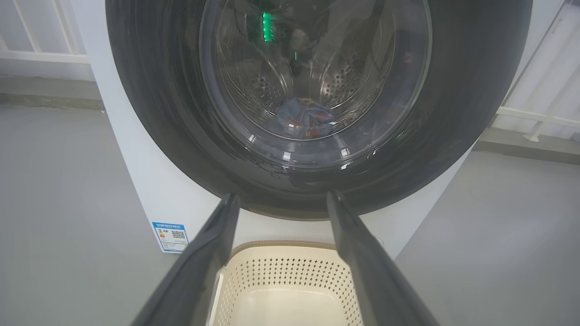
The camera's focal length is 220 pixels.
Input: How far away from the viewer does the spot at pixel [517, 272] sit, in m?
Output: About 0.574 m from the camera.
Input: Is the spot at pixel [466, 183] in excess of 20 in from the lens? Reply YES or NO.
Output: YES
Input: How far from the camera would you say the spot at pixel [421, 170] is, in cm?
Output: Looks like 32.1 cm.
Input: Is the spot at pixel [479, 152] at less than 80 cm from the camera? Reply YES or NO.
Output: NO
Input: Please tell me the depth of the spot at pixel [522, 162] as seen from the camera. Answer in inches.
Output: Maybe 45.1 in.
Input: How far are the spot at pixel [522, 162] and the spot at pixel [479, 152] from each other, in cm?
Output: 24.6 cm or so.
